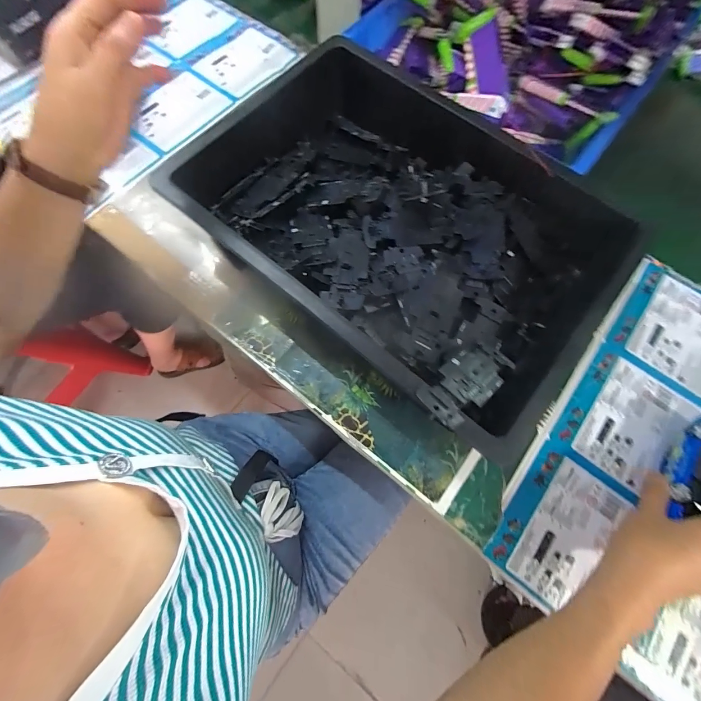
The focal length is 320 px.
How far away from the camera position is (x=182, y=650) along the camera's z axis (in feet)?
0.575

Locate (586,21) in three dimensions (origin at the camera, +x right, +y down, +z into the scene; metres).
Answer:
(0.280, -0.390, 0.378)

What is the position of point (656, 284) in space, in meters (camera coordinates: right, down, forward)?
(0.409, -0.088, 0.426)

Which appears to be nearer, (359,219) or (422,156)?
(359,219)

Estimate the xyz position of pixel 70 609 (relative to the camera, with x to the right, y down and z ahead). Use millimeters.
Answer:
(-126, 117, 144)

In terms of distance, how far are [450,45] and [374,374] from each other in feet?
1.435

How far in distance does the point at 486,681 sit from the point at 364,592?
856 millimetres

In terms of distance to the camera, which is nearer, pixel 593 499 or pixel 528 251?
pixel 593 499

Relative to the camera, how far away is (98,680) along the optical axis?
0.138 m

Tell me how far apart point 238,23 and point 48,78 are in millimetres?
508

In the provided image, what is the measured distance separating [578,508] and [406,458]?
0.616ft

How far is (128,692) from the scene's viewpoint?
146mm

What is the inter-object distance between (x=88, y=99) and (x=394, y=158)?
326mm

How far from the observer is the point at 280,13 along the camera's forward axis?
616 mm

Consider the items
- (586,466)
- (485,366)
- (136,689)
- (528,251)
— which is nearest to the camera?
(136,689)

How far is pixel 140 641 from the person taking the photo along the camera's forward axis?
15.8 cm

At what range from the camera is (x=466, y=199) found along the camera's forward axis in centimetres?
38.7

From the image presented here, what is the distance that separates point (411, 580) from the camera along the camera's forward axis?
39.91 inches

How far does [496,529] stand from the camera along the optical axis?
331 millimetres

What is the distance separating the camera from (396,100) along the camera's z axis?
0.415 m

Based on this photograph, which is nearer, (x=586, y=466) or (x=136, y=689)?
(x=136, y=689)

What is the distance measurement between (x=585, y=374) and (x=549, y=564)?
0.212 metres

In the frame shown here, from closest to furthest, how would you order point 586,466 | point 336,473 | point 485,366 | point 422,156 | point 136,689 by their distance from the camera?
point 136,689 < point 485,366 < point 586,466 < point 422,156 < point 336,473
